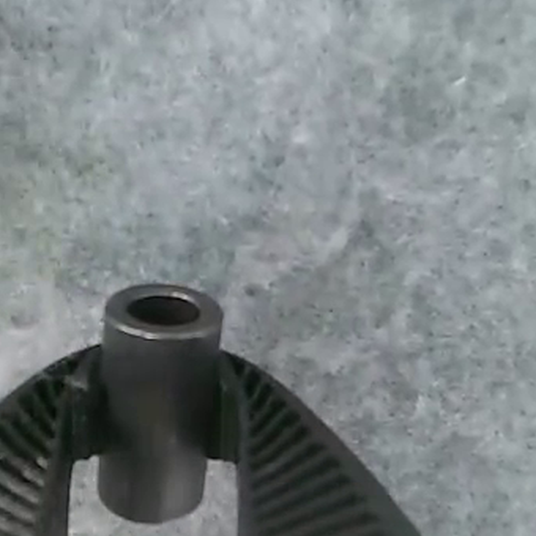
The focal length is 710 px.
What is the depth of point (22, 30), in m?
0.148
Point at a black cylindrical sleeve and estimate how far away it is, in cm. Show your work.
Pixel: (160, 421)
Edge pixels: (157, 522), (161, 284)
Size in the image = sqrt((161 - 157)**2 + (522 - 284)**2) = 238 px
Physical size ~ 4.0 cm
Distance = focal length * physical size / size in the image = 710 * 4.0 / 238 = 11.9 cm
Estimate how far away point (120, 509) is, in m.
0.122
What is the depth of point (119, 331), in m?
0.112
